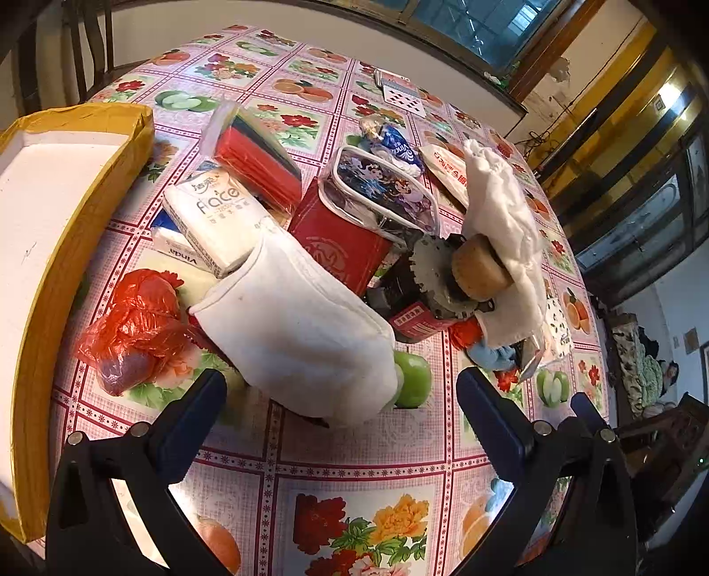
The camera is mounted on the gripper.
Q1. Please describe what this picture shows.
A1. A black two-jawed gripper faces a table with a fruit-and-flower patterned cloth, on which lie white cloth items, a packet of tissues, a red plastic bag and various other household objects.

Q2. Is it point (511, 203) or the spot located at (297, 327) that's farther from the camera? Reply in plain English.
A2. Looks like the spot located at (297, 327).

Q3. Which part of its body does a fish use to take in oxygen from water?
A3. Its gills

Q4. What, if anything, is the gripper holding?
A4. Nothing

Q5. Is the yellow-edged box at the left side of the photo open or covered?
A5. Open

